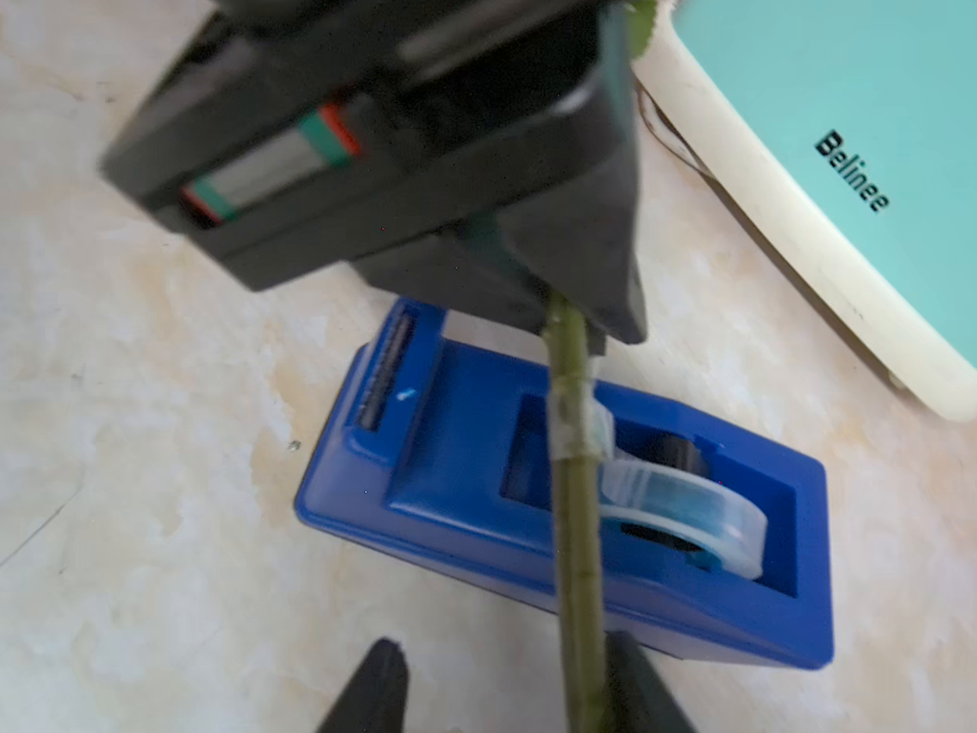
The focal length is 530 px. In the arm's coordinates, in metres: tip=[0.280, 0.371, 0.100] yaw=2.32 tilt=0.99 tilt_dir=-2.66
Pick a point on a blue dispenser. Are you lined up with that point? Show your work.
Blue dispenser: pixel (430, 474)
Going straight down, the gripper lands at: (506, 667)
Offset right in the picture ≈ -0.011 m
Offset up in the picture ≈ 0.040 m
Picture right, in the arm's axes = (cos(yaw), sin(yaw)) = (cos(2.32), sin(2.32)) = (-0.681, 0.732)
Picture up, in the arm's axes = (-sin(yaw), cos(yaw)) = (-0.732, -0.681)
Move = offset right * picture right + offset up * picture up = -0.011 * (-0.681, 0.732) + 0.040 * (-0.732, -0.681) = (-0.022, -0.035) m
Target = tip + move = (0.280, 0.371) + (-0.022, -0.035) = (0.258, 0.336) m
Distance to move = sqrt((-0.022)^2 + (-0.035)^2) = 0.041 m
Lined up (within 0.02 m)? 0.041 >= 0.02, so no
